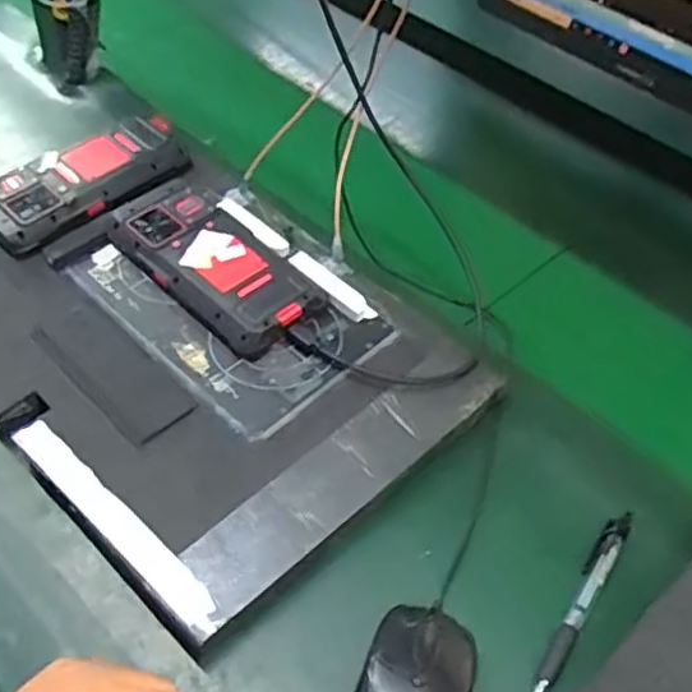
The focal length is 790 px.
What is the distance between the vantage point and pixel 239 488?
463 mm

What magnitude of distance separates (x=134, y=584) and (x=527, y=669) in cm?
22.3

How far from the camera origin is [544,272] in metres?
0.654

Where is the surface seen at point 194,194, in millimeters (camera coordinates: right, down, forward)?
(-112, -110, 583)

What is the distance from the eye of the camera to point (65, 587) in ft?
1.448

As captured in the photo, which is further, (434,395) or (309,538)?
(434,395)

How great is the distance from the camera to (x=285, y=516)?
45.2 centimetres

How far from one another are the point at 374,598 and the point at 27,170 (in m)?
0.407

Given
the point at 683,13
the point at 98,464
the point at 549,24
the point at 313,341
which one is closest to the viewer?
the point at 98,464

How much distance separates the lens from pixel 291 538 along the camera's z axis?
442 mm

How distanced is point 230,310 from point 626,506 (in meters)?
0.282

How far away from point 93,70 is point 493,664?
62.7 cm

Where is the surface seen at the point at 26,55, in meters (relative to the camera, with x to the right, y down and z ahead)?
(-0.315, -0.283, 0.779)

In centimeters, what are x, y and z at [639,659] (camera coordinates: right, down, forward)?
(15.3, 16.6, 41.2)

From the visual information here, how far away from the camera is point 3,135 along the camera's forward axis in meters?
0.702

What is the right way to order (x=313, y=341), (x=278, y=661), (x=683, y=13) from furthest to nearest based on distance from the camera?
(x=683, y=13) → (x=313, y=341) → (x=278, y=661)

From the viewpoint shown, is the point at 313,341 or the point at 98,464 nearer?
the point at 98,464

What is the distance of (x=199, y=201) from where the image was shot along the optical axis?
57.9 cm

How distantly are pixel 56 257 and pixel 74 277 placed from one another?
0.069 ft

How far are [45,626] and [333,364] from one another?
23.5 centimetres

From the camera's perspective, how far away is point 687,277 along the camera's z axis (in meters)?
0.782

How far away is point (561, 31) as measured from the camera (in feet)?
2.497
